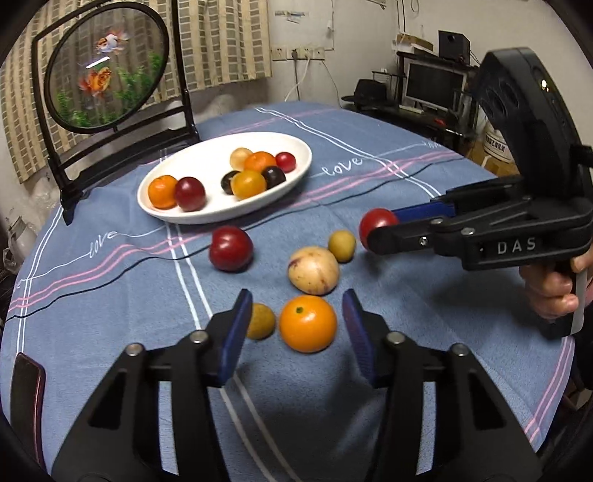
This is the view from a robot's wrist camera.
the orange at <307, 323> distance from viewpoint = 12.4 centimetres
the pale speckled fruit at <313, 269> distance from viewpoint = 16.3 centimetres
the dark red plum at <230, 247> distance from viewpoint = 17.9 centimetres
the monitor at <431, 86> distance from viewpoint = 103.4 centimetres
the dark red plum at <230, 247> width estimate = 3.8 centimetres
